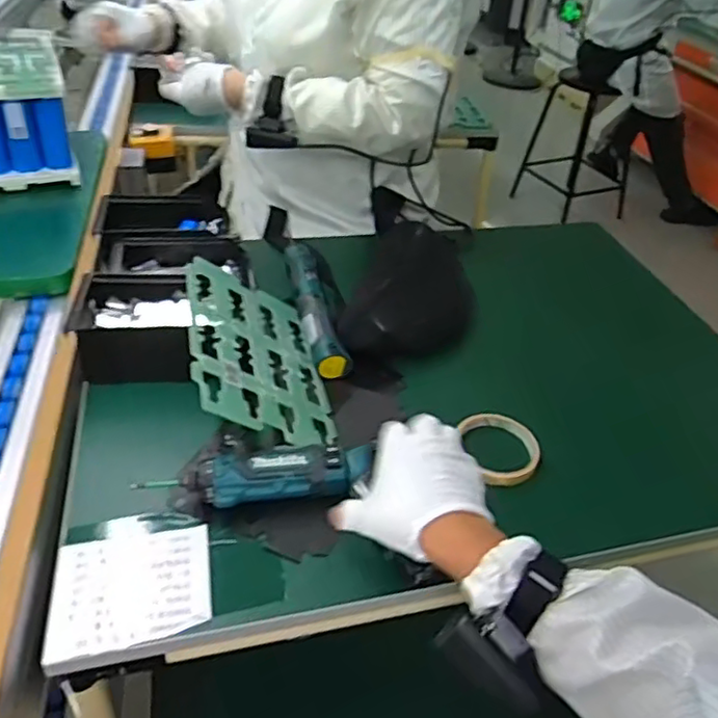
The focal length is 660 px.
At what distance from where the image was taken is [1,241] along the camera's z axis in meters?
1.007

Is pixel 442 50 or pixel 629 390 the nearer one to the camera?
pixel 442 50

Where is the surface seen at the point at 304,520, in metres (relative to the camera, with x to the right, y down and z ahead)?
(-0.047, 0.143, 0.608)

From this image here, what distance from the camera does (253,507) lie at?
2.015ft

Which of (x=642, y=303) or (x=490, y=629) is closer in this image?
(x=490, y=629)

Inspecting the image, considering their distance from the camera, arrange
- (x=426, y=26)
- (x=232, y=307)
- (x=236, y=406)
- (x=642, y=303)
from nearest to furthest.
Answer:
1. (x=236, y=406)
2. (x=232, y=307)
3. (x=426, y=26)
4. (x=642, y=303)

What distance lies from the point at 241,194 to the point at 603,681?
86.4 centimetres

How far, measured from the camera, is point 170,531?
59.7 cm

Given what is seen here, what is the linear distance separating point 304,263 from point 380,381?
0.225 m

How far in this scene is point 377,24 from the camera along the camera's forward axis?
854mm

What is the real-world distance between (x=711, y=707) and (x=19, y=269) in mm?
1029

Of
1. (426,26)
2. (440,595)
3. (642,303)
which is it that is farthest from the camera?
(642,303)

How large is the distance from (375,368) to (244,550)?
0.281 m

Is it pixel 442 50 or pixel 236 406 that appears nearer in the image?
pixel 236 406

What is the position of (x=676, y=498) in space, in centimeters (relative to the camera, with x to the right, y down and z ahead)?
(51.9, 22.5, 107.0)

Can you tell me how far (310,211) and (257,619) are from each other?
679mm

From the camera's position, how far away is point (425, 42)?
849 mm

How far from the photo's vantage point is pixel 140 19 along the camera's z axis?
3.124ft

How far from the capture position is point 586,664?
1.350ft

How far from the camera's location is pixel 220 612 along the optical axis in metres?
0.541

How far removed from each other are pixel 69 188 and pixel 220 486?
0.654m

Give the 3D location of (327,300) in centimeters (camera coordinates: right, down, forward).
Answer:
(-4.1, -7.9, 87.5)

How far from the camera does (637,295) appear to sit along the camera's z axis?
100.4 cm
